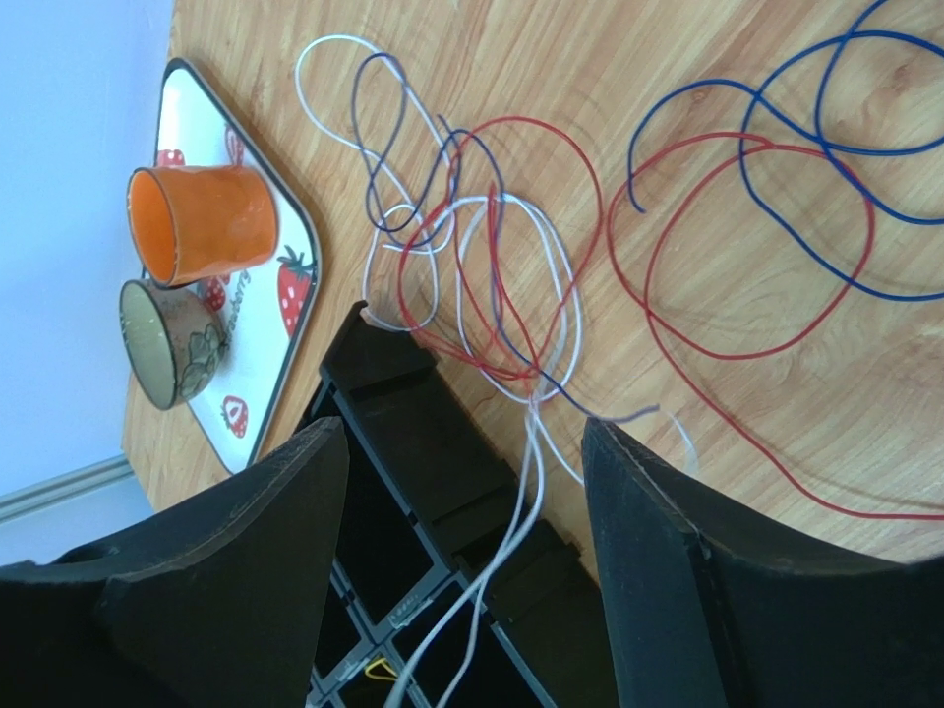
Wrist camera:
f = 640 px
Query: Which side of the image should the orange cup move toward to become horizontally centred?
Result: right
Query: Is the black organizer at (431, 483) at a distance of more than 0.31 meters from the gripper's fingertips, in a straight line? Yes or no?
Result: no
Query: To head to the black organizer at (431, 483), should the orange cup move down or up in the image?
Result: down
